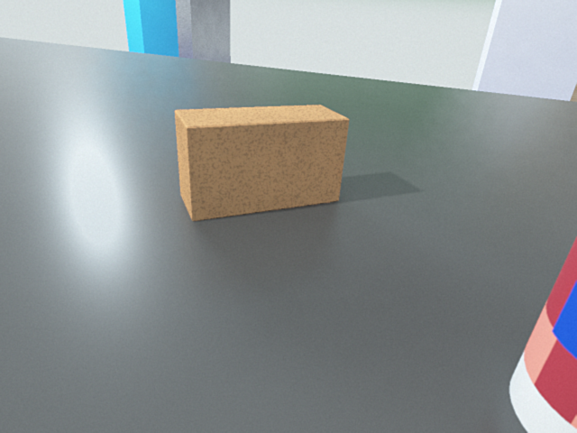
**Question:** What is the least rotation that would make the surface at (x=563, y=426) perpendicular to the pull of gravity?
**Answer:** approx. 90 degrees

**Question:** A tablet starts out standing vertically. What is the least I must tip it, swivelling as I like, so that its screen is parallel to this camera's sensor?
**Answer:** approx. 28 degrees

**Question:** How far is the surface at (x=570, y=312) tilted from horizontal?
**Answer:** approx. 90 degrees

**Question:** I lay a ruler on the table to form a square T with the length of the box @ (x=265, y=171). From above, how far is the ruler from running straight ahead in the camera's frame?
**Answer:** approx. 23 degrees

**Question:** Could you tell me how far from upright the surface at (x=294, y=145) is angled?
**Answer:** approx. 0 degrees

